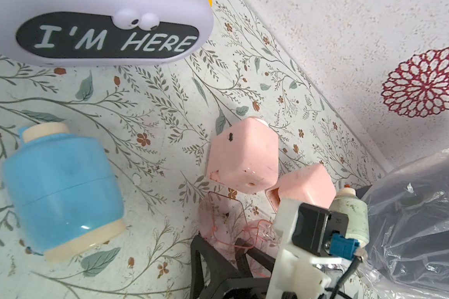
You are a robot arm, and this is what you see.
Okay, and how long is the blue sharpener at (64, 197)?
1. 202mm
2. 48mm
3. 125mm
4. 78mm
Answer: 4.
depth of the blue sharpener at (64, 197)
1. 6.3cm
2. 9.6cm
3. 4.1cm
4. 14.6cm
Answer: 4.
